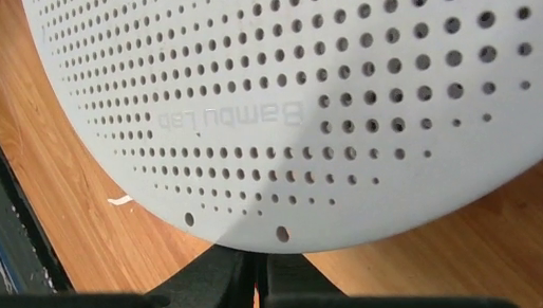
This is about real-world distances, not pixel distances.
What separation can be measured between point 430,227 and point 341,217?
0.067m

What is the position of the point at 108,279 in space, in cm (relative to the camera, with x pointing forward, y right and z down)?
(29.1, -10.5, 8.1)

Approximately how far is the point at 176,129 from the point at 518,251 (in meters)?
0.099

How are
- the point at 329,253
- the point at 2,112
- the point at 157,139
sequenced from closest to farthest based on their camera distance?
the point at 157,139 < the point at 329,253 < the point at 2,112

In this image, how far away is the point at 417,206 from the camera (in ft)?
0.251

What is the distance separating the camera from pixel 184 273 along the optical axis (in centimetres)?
9.1

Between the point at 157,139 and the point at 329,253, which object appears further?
the point at 329,253

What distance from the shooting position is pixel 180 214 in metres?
0.114

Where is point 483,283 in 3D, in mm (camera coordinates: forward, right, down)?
(132, 63, 38)

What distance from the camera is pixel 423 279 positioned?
145mm

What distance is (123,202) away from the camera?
0.264 metres

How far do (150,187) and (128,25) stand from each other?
1.66 inches

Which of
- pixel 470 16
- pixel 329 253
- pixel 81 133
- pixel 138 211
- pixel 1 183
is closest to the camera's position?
pixel 470 16

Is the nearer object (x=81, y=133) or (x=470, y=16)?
(x=470, y=16)

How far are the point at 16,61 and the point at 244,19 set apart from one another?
12.26 inches

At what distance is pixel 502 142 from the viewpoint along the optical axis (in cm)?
6.7

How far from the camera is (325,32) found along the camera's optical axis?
0.081 metres

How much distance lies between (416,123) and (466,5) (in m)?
0.019

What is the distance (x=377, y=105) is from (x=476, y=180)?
0.066 feet

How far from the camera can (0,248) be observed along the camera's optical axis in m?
0.422

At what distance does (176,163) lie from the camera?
112mm

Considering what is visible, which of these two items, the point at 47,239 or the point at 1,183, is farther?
the point at 1,183

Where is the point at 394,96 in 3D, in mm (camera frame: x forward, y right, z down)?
(77, 21, -10)
